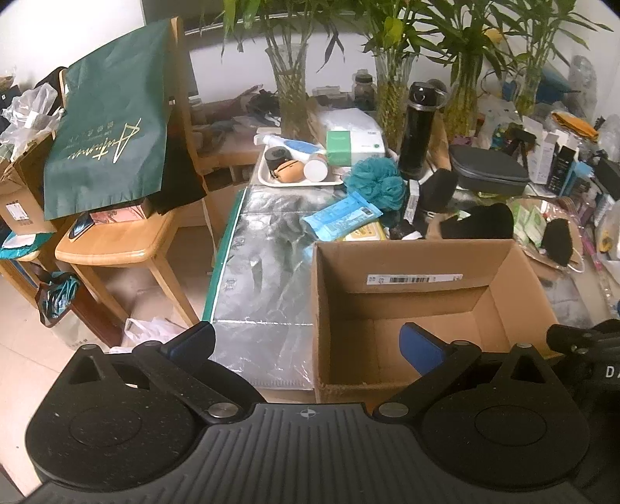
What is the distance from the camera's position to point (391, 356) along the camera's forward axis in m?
0.388

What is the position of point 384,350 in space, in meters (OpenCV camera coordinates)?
(0.112, 0.134, 0.395)

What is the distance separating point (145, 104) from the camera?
1.917ft

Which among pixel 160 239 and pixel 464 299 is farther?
pixel 160 239

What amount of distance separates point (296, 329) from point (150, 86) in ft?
2.314

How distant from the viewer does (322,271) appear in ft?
1.072

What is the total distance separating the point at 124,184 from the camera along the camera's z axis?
0.595 m

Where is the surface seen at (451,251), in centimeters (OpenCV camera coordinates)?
(17.3, -0.8, 31.7)

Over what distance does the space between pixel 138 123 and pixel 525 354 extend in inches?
32.18

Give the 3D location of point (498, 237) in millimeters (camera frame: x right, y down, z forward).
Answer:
(344, -37, 439)

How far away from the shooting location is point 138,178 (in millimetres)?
593

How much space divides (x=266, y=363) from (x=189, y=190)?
558 mm

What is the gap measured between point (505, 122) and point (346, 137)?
0.499 m

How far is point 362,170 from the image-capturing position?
551 millimetres

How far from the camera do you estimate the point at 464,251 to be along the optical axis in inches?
12.49

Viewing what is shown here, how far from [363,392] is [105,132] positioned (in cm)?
84.2

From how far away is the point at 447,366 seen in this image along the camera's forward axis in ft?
0.259

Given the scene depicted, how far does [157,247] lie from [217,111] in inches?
31.52

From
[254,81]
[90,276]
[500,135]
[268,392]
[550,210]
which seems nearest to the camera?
[268,392]

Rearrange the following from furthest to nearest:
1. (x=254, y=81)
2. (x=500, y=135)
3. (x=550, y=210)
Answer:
1. (x=254, y=81)
2. (x=500, y=135)
3. (x=550, y=210)

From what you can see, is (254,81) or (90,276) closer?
(90,276)

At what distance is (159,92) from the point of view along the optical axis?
58.2cm

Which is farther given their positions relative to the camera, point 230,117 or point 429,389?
point 230,117
